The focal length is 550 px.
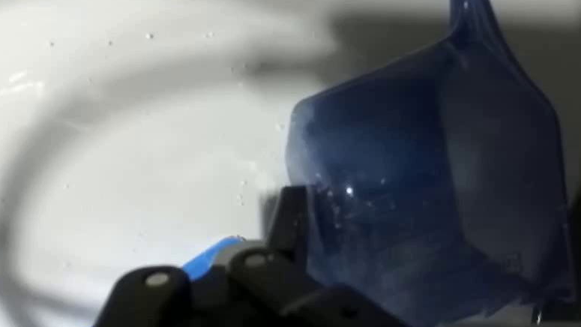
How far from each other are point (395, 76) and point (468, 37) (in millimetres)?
36

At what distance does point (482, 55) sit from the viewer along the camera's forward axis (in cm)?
20.8

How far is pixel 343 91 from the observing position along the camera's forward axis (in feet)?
0.633

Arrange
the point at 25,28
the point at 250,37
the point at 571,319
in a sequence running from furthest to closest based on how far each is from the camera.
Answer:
the point at 571,319, the point at 250,37, the point at 25,28

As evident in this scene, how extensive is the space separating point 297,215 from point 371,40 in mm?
83

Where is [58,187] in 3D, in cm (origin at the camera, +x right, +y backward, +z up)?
(-6.7, -17.1, -0.7)

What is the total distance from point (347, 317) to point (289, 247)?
38 millimetres

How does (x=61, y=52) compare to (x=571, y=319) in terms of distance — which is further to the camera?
(x=571, y=319)

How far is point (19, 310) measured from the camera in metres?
0.178

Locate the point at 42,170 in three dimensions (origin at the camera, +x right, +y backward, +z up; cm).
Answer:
(-7.1, -16.8, -0.2)

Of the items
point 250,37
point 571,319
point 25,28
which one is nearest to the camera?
point 25,28

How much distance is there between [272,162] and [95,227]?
5.8cm

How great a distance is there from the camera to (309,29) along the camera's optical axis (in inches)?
7.22

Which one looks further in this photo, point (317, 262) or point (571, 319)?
point (571, 319)

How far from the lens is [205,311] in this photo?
115mm

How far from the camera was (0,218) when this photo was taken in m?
0.168

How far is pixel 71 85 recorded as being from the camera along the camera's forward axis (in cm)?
16.5

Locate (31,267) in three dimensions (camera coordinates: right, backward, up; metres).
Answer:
(-0.076, -0.175, -0.030)

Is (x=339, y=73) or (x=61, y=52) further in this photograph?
(x=339, y=73)

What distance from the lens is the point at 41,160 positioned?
0.168 meters

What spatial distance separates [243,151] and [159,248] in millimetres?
41

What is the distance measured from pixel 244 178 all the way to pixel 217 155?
0.012 meters

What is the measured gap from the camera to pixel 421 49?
199mm
